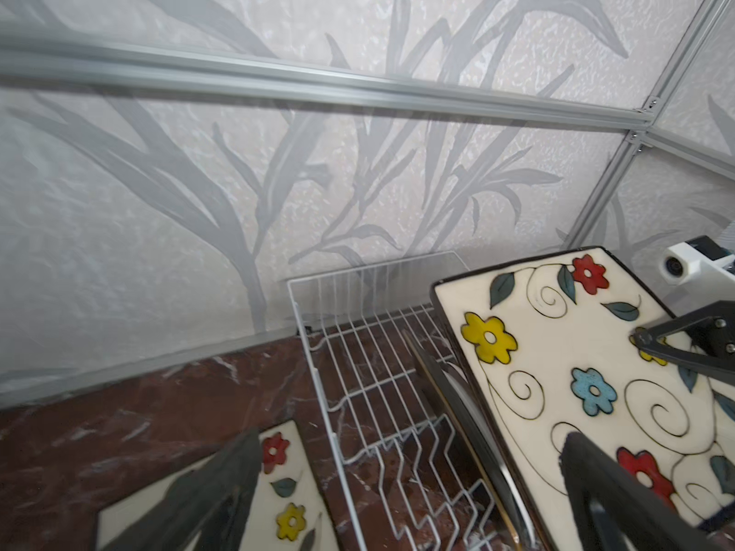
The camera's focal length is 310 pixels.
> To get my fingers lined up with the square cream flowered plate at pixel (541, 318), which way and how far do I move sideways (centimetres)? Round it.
Approximately 12 centimetres to the right.
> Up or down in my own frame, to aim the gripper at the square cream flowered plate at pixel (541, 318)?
It's down.
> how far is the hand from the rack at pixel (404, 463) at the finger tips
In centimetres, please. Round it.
40 centimetres away.
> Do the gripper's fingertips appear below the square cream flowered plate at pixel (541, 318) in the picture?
Yes.
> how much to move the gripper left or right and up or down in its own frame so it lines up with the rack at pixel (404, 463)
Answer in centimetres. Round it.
It's 1 centimetre to the left and 33 centimetres down.
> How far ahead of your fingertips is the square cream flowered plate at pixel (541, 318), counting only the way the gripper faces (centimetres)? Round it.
Around 17 centimetres to go.
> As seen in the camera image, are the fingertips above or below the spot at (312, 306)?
The fingertips appear below the spot at (312, 306) in the camera image.
